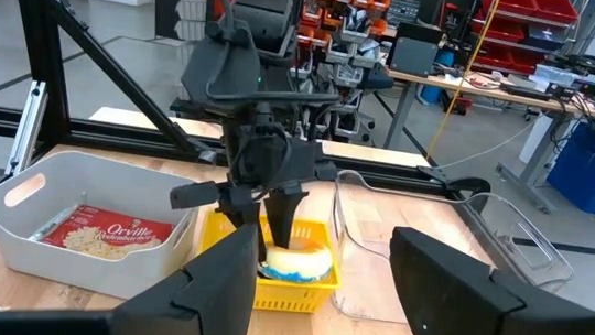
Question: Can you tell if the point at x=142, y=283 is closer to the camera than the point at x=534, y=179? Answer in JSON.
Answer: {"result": true}

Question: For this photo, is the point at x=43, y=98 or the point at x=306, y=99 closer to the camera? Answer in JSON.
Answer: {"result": "point at x=306, y=99"}

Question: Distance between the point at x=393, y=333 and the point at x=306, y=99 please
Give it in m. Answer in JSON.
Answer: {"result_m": 0.278}

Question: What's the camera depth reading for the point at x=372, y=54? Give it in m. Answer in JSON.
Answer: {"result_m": 2.145}

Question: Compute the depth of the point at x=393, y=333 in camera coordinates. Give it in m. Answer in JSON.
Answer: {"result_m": 0.394}

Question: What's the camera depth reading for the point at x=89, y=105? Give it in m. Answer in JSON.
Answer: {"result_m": 2.561}

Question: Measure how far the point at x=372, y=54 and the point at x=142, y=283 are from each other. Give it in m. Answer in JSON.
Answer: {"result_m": 2.051}

